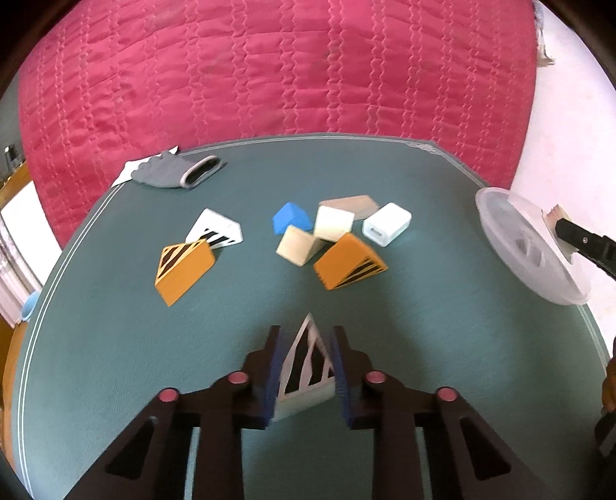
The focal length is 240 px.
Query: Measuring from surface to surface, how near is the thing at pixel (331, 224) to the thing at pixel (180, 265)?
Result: Approx. 8.9 centimetres.
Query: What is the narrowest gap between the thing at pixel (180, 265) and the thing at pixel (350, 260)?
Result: Approx. 8.6 centimetres.
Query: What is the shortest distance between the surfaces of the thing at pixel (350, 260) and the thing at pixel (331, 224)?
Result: Approx. 1.0 centimetres.
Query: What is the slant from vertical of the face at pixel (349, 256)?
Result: Approx. 45 deg.
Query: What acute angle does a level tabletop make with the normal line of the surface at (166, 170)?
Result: Approx. 84 deg.
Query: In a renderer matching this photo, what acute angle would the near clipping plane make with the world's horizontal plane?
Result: Approx. 47 deg.
